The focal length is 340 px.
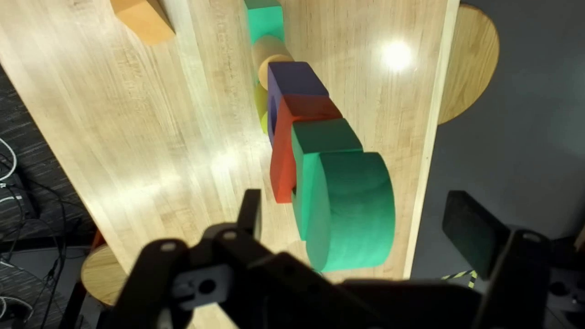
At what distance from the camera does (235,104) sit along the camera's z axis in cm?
49.4

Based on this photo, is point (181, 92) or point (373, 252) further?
point (181, 92)

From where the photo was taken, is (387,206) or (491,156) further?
(491,156)

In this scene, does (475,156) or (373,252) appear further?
(475,156)

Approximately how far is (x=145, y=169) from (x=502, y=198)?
2476 mm

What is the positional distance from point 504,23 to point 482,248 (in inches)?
73.74

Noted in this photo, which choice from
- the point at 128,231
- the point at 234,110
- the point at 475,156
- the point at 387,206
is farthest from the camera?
the point at 475,156

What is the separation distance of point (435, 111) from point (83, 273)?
1082 millimetres

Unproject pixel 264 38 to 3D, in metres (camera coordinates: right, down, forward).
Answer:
(-0.031, -0.137, 0.363)

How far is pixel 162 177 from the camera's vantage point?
21.10 inches

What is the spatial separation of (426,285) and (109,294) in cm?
123.9

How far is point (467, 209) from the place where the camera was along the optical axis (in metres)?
0.14

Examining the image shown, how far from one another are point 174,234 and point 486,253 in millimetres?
564

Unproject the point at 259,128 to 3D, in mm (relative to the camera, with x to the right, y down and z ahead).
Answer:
(-52, -58, 524)

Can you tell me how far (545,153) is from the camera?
214.1cm

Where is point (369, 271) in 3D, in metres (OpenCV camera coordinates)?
(0.183, 0.256, 0.806)

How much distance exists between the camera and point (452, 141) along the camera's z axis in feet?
6.30

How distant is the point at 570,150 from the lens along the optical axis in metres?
2.17

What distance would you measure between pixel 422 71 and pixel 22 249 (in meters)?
1.85

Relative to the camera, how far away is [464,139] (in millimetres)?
1929

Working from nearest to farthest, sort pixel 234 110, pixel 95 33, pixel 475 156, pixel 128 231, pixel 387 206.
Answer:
pixel 387 206
pixel 95 33
pixel 234 110
pixel 128 231
pixel 475 156

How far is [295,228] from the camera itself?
662mm

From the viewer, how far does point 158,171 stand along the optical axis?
527 millimetres
